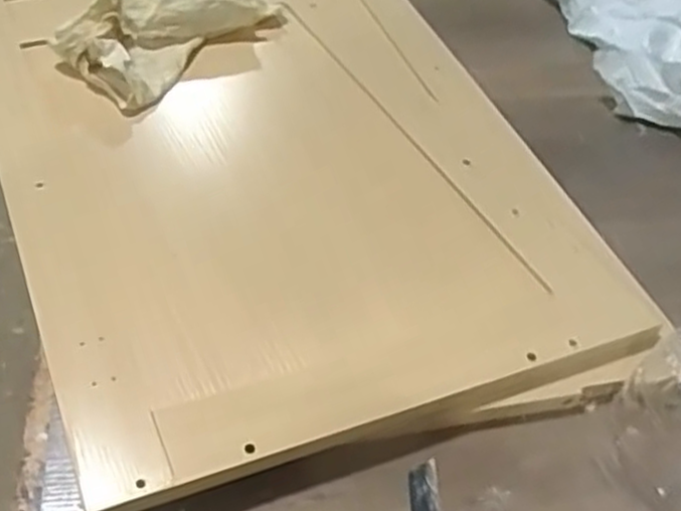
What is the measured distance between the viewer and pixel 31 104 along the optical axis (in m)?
0.597

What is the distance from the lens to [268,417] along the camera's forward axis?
0.429 m

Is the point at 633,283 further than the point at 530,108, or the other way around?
the point at 530,108

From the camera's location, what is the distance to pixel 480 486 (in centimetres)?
45.5

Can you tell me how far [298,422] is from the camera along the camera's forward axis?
0.430m

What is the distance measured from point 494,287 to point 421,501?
15.8 centimetres

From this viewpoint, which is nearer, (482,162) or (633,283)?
(633,283)

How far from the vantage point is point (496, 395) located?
1.572 feet

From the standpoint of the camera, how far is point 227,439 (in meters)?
0.416

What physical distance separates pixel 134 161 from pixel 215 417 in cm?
25.4

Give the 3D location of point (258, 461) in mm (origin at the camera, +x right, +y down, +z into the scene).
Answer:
(-47, 114, 413)

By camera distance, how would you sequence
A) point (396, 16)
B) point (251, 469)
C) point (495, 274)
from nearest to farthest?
1. point (251, 469)
2. point (495, 274)
3. point (396, 16)

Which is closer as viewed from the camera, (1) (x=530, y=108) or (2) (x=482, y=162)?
(2) (x=482, y=162)

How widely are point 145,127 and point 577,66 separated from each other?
44.7 cm

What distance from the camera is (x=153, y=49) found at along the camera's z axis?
0.686 meters

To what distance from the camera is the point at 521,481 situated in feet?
1.513

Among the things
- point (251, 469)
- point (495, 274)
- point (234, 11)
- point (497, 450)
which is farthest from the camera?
point (234, 11)

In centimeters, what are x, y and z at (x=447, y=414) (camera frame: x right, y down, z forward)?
(6.2, 9.6, 46.9)

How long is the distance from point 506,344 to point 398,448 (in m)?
0.095

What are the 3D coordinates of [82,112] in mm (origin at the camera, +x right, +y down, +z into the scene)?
(-218, -122, 599)

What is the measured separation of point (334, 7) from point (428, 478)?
516 millimetres

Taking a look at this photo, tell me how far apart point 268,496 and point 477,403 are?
14.0 centimetres

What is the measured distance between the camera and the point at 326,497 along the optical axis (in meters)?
0.435
